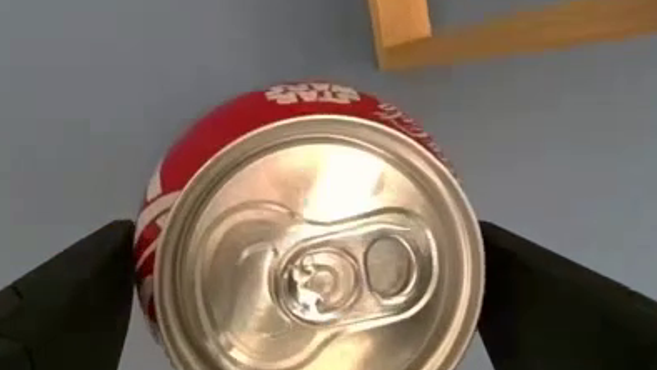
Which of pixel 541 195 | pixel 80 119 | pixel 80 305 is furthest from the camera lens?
pixel 541 195

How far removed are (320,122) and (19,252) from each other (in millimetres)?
120

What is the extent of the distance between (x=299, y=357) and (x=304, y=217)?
0.022m

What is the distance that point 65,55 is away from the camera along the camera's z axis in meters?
0.156

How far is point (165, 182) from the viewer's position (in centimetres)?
8.8

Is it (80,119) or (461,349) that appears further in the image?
(80,119)

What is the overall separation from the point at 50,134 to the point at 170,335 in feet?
0.337

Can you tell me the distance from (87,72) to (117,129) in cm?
2.0

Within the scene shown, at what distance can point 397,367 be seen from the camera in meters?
0.091

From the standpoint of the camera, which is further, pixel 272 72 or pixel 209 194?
pixel 272 72

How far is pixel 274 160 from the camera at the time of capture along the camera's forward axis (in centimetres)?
8.4

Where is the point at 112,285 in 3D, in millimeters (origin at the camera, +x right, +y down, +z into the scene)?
(-35, 16, 84)

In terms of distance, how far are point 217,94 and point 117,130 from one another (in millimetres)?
34

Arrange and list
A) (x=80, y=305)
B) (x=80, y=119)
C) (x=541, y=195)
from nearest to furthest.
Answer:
(x=80, y=305) < (x=80, y=119) < (x=541, y=195)

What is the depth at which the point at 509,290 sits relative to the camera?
0.093m

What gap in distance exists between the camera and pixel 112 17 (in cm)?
15.9

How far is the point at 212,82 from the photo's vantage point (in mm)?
167

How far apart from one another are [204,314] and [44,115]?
10.6cm

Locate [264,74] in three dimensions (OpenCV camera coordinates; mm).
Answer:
(-21, -36, 170)

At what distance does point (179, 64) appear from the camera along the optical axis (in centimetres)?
16.5

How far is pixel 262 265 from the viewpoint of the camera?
0.085 meters

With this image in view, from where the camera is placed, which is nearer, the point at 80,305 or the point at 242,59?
the point at 80,305

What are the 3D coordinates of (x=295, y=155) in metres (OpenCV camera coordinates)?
(-0.005, -0.005, 0.085)
